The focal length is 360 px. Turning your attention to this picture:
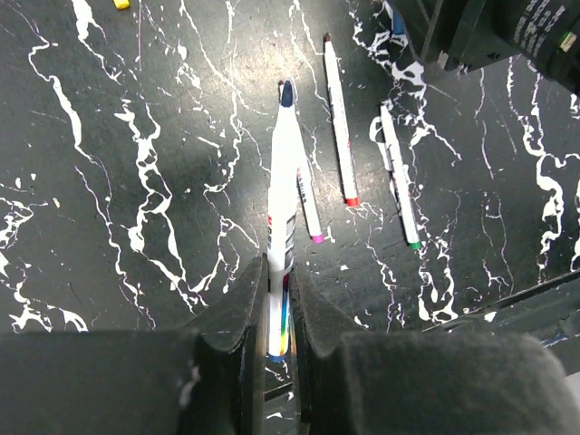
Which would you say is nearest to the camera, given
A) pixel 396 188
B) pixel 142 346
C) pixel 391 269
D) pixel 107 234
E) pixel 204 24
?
pixel 142 346

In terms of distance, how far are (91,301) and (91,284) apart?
0.015 m

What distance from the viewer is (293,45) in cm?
26.7

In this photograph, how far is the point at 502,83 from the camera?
30.2 cm

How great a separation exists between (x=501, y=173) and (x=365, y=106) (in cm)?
14.7

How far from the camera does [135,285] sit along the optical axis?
293 mm

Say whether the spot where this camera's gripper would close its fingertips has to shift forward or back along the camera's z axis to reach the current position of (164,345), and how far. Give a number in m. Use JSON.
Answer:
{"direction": "back", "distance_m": 0.116}

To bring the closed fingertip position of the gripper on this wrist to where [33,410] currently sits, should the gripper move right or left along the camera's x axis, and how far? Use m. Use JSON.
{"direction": "left", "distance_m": 0.019}

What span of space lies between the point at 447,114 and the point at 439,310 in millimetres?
186

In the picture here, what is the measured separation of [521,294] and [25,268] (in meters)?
0.457

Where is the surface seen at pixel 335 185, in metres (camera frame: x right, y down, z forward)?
(0.044, -0.029, 0.300)

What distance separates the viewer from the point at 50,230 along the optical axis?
271 mm

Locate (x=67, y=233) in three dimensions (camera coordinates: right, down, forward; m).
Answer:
(-0.168, 0.011, 0.274)

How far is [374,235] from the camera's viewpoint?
0.317m

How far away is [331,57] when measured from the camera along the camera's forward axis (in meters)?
0.268

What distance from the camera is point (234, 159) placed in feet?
0.921

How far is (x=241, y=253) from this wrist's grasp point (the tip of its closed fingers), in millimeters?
156

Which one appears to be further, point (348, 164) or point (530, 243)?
point (530, 243)

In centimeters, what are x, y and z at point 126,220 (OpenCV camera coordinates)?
(-12.4, 0.1, 27.9)

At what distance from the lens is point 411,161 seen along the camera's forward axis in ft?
1.003

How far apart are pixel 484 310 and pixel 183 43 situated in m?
0.369

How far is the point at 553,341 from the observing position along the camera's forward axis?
385mm

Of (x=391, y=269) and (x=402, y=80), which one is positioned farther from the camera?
(x=391, y=269)

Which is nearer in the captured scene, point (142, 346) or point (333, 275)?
point (142, 346)

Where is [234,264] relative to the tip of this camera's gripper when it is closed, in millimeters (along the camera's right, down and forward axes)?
(-40, 19, 154)

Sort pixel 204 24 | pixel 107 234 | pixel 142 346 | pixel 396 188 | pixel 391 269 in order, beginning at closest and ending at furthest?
1. pixel 142 346
2. pixel 204 24
3. pixel 107 234
4. pixel 396 188
5. pixel 391 269

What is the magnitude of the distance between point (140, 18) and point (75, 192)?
13.5cm
